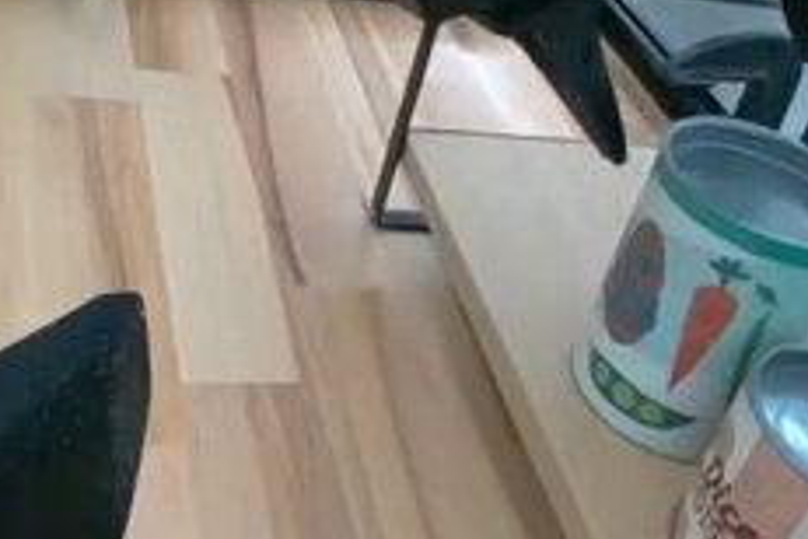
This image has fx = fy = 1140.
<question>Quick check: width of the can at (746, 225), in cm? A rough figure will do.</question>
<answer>6 centimetres</answer>
